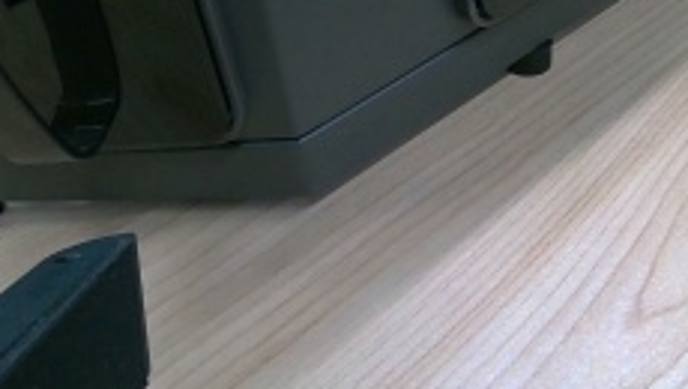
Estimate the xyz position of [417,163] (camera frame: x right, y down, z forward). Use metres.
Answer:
(0.014, -0.006, 0.121)

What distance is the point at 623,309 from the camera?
3.51 inches

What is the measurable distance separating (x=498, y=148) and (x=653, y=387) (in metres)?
0.05

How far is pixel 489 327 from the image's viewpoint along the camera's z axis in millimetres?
90

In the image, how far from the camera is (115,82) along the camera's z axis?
9.4cm

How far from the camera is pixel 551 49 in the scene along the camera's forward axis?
5.34 inches

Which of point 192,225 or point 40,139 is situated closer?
point 40,139

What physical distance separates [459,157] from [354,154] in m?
0.02

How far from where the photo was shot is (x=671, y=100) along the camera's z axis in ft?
0.41

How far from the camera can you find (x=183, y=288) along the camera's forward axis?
4.12 inches

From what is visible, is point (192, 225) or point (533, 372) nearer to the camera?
point (533, 372)

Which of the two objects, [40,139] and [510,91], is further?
[510,91]

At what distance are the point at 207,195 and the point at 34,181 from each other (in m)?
0.03

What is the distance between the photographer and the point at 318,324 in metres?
0.10

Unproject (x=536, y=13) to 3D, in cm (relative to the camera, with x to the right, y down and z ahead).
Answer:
(3.9, -3.6, 13.1)

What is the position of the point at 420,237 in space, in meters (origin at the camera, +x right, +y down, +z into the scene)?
(0.012, 0.007, 0.106)

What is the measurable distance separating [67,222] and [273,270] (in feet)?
0.15

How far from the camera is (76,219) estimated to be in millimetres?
123

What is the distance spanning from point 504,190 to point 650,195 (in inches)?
0.93

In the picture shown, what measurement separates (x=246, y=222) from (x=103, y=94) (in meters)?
0.03

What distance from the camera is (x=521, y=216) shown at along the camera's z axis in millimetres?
106
